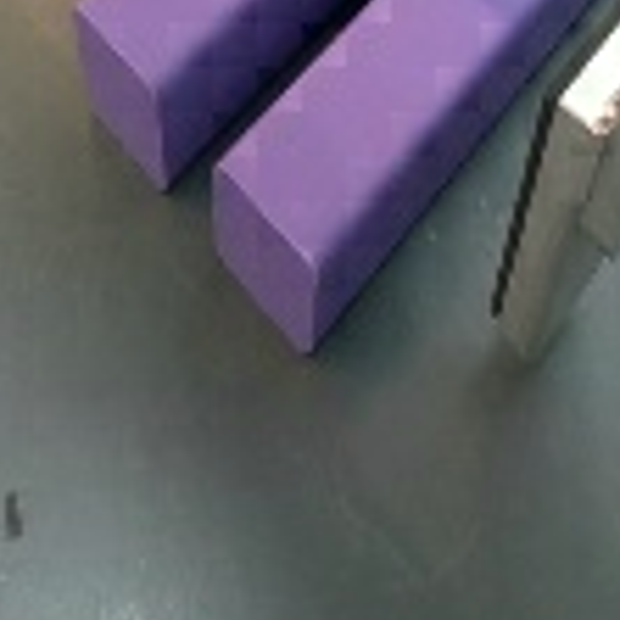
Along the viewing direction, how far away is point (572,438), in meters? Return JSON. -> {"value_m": 0.133}
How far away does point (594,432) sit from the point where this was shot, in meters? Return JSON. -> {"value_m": 0.134}
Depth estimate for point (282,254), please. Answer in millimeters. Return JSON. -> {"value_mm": 123}
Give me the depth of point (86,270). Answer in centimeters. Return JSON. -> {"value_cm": 13.9}
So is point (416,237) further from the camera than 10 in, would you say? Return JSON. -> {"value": false}
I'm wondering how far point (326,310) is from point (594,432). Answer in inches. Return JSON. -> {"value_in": 1.7}
